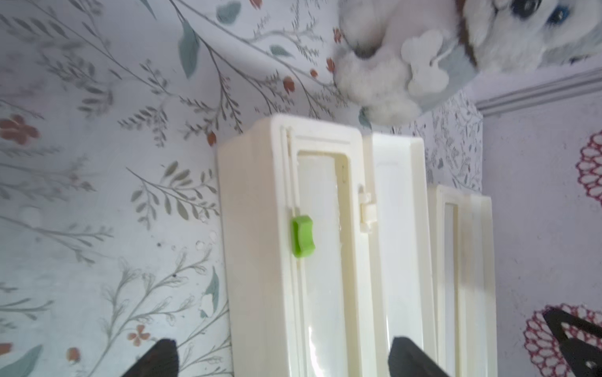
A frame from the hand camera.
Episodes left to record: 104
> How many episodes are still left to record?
104 episodes
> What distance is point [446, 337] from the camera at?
Around 12.3 in
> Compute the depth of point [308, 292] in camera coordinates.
Around 6.5 in
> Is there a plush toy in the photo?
Yes, there is a fluffy plush toy near the top.
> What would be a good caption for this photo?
White plastic boxes on a floral cloth
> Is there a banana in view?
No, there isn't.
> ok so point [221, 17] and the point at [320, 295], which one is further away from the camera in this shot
Point [221, 17]
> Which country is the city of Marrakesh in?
Morocco
